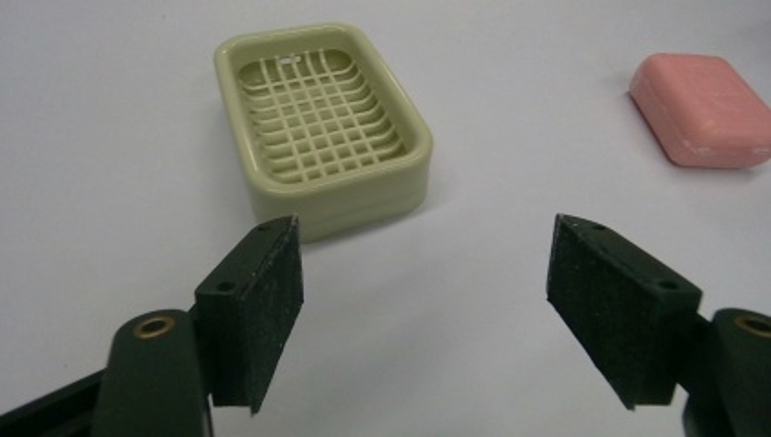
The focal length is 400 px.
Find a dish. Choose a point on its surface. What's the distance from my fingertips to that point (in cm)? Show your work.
Where the fingertips would meet: pixel (419, 244), depth ≈ 11.4 cm
Dish: pixel (322, 128), depth ≈ 20.1 cm
Ahead = object depth - fingertip depth = 20.1 - 11.4 = 8.7 cm
Right of the fingertips ≈ -4.2 cm
Down from the fingertips ≈ -5.3 cm
Total distance = √(ahead² + right² + down²) = √(8.7² + (-4.2)² + (-5.3)²) = 11.0 cm
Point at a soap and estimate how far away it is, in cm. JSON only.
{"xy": [702, 110], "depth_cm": 21.4}
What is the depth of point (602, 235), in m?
0.086
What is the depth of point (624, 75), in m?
0.277
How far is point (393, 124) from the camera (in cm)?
19.8
